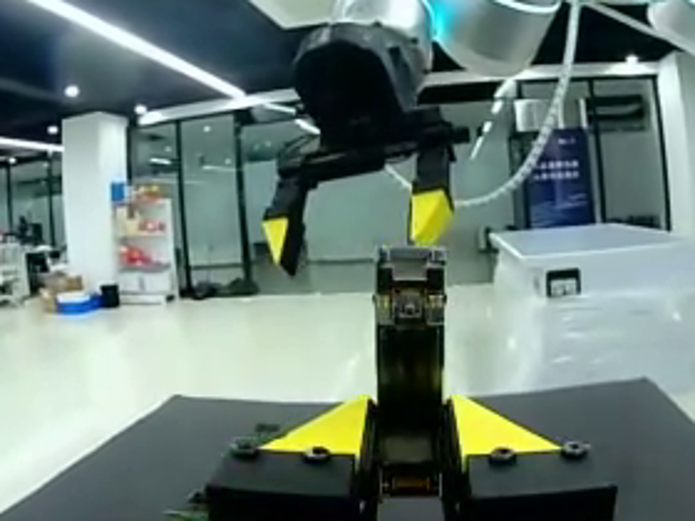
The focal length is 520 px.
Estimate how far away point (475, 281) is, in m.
5.288
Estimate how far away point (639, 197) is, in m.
5.280
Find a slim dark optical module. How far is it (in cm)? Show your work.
Location: (413, 326)
Edge pixels: (376, 370), (443, 370)
Size in the image = 443 - 376 = 67 px
Real size ≈ 1.4 cm
Distance from the camera = focal length * real size / size in the image = 520 * 1.4 / 67 = 10.9 cm
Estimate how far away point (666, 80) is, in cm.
517.2
